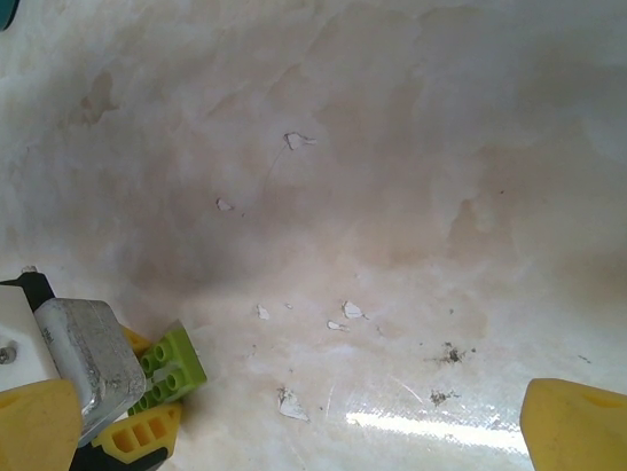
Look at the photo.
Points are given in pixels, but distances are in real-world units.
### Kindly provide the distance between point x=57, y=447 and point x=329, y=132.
134 mm.

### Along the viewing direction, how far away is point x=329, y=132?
176 mm.

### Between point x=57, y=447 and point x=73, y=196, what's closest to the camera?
Point x=57, y=447.

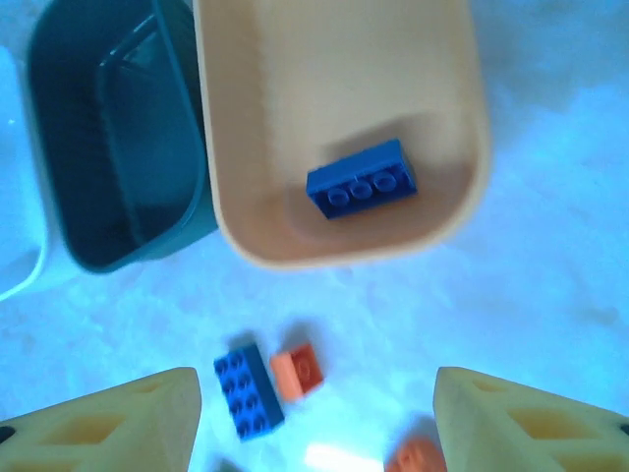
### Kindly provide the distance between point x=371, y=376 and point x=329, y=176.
139 mm.

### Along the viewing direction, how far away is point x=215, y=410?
327 mm.

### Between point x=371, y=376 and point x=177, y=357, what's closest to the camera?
Point x=371, y=376.

